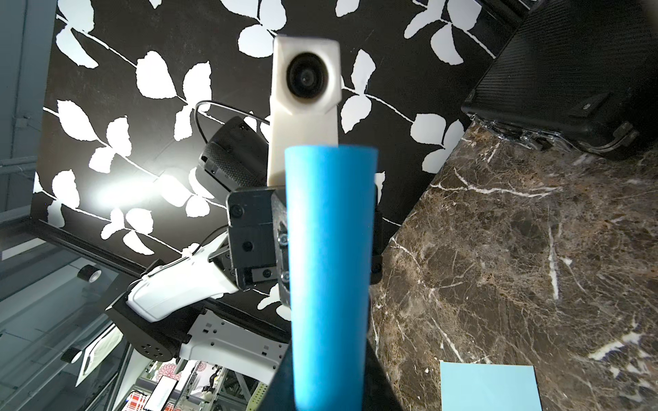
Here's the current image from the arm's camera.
> If this photo were rotated 90 degrees clockwise, would the blue paper @ (478, 387) end up nearer the top or bottom?
bottom
> If the black case @ (565, 90) is the target, which direction of camera turn would worsen the aim, right or left?
left
